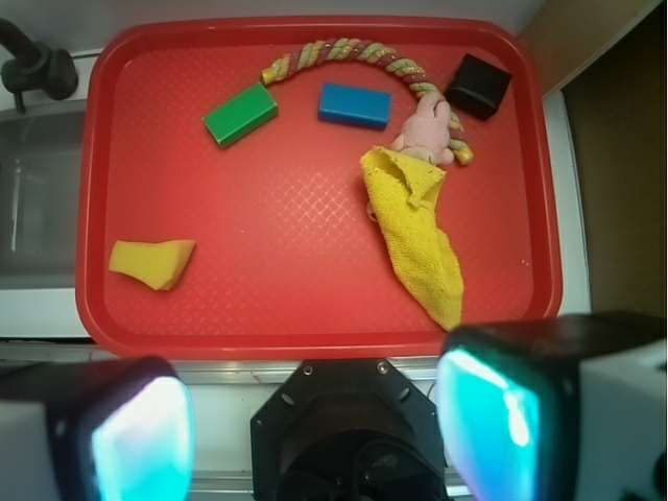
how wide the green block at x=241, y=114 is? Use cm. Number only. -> 3.2
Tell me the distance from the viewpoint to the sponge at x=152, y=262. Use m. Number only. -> 0.272
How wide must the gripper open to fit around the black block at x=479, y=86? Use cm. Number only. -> 4.7
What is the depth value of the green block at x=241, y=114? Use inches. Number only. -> 11.5
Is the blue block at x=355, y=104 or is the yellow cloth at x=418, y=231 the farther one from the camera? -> blue block
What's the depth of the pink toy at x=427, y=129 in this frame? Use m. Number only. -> 0.275
